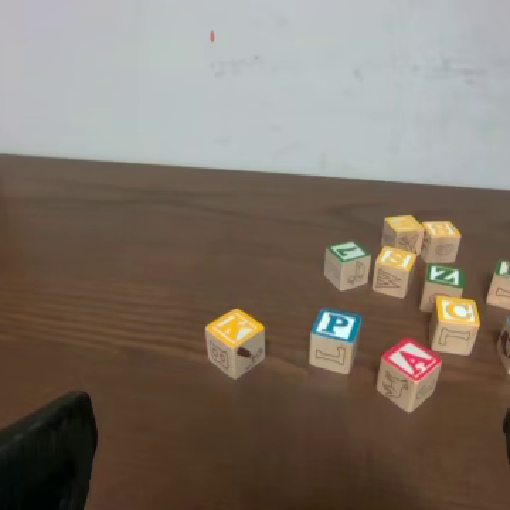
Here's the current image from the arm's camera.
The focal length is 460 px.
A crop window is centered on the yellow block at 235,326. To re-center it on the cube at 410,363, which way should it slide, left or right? right
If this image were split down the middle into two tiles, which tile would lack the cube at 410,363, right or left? left
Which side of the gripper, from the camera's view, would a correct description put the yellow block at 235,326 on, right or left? left
